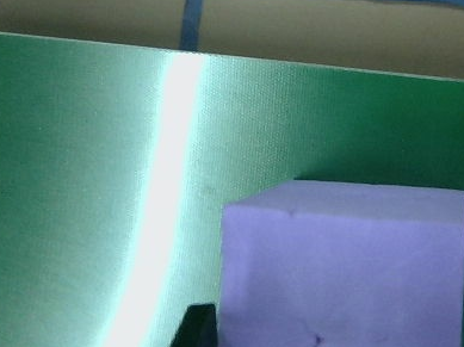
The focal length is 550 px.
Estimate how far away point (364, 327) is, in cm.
13.3
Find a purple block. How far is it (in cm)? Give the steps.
Position in the image: (345, 274)
Edges: (222, 293), (462, 303)
Size in the image = √((462 − 222)² + (303 − 293)²) = 240 px
Real size ≈ 5.9 cm
Depth = focal length × real size ÷ size in the image = 550 × 5.9 ÷ 240 = 13.5 cm
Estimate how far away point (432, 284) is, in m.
0.130
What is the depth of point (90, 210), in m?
0.214
